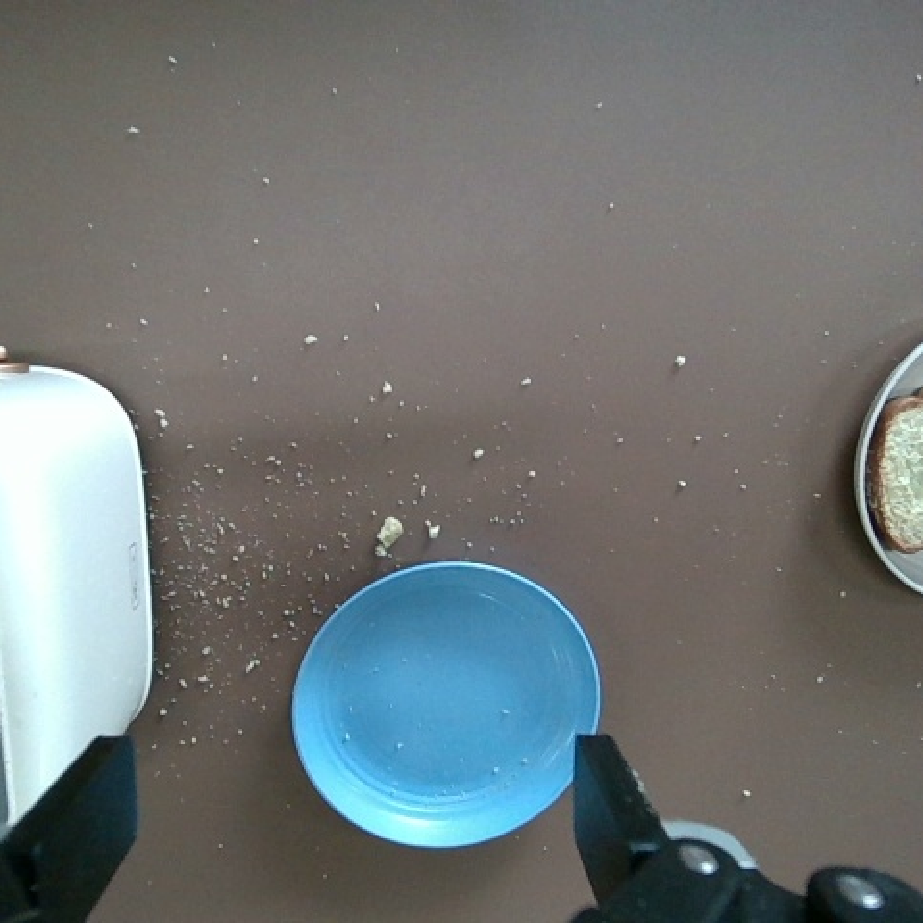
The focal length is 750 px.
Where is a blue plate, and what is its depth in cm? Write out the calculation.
Location: (447, 691)
Edge pixels: (381, 835), (508, 572)
Apparent size = √((508 - 381)² + (835 - 572)²) = 292 px
Physical size ≈ 19.6 cm
Depth = focal length · physical size / apparent size = 750 · 19.6 / 292 = 50.3 cm
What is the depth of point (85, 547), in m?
0.346
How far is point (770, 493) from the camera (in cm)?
49.1
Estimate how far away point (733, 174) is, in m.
0.450
